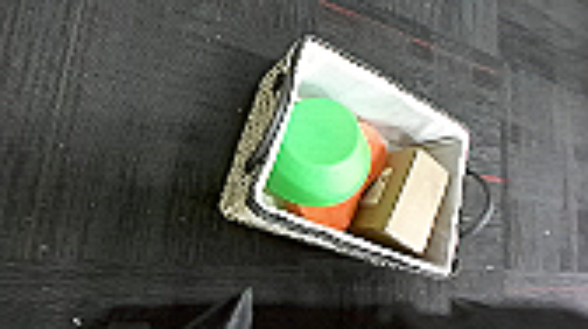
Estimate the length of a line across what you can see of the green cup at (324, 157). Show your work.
Physical size ≈ 16.9 cm
Edge pixels: (308, 203), (342, 107)
Size in pixels = √((342 - 308)² + (203 - 107)²) = 102 px
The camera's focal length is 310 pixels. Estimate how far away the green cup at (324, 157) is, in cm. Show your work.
Depth = focal length · physical size / size in pixels = 310 · 16.9 / 102 = 51.4 cm
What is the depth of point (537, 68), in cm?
103.4
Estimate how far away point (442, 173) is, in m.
0.578
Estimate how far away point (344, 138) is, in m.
0.506
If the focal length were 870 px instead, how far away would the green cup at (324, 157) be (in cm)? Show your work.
Depth = focal length · physical size / size in pixels = 870 · 16.9 / 102 = 144.1 cm
